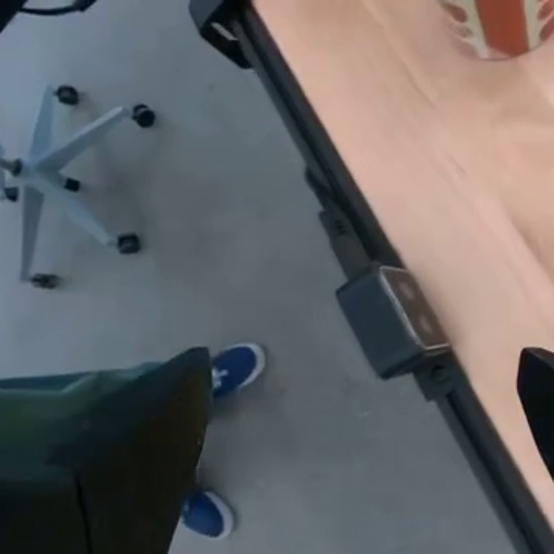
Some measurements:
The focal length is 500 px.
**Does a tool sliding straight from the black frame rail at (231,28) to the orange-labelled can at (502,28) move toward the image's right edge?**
Yes

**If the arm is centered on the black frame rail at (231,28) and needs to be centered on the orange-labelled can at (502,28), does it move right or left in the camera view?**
Right

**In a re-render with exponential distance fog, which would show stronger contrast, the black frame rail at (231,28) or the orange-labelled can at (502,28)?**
The orange-labelled can

